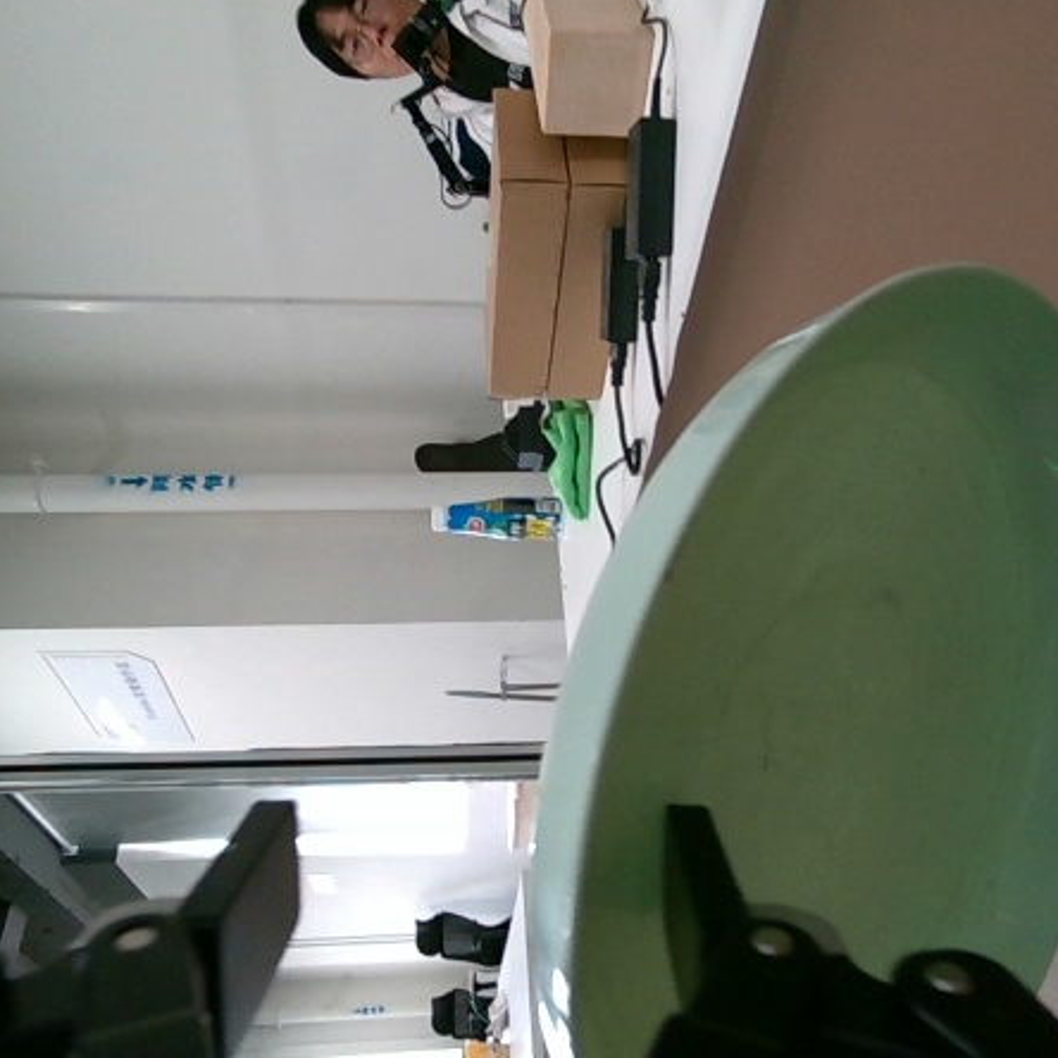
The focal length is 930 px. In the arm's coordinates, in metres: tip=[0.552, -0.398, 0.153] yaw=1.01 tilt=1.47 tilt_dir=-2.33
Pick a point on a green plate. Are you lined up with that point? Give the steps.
Green plate: at (854, 635)
Going straight down, the gripper lands at: (749, 833)
Offset right in the image ≈ -0.008 m (as if seen from straight overhead; perspective puts the point's pixel right of the landing spot)
Offset up in the image ≈ 0.035 m
Image right, in the arm's axes = (cos(yaw), sin(yaw)) = (cos(1.01), sin(1.01)) = (0.532, 0.847)
Image up, in the arm's axes = (-sin(yaw), cos(yaw)) = (-0.847, 0.532)
Move = offset right × image right + offset up × image up = -0.008 × (0.532, 0.847) + 0.035 × (-0.847, 0.532) = (-0.034, 0.012) m
Target = tip + move = (0.552, -0.398) + (-0.034, 0.012) = (0.518, -0.386) m
Distance to move = √((-0.034)² + 0.012²) = 0.036 m
Lined up (within 0.02 m)? 0.036 ≥ 0.02, so no
